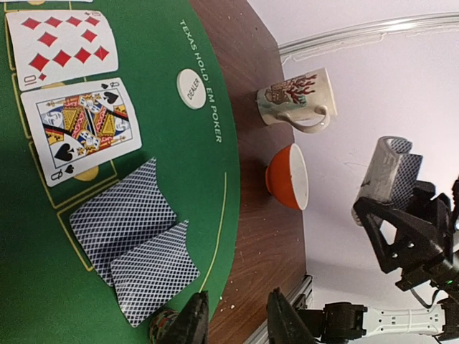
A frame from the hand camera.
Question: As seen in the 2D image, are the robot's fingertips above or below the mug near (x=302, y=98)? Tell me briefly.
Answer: The robot's fingertips appear below the mug near (x=302, y=98) in the 2D image.

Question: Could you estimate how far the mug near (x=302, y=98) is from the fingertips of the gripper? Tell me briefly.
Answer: The distance separating the mug near (x=302, y=98) from the fingertips is 36.9 cm.

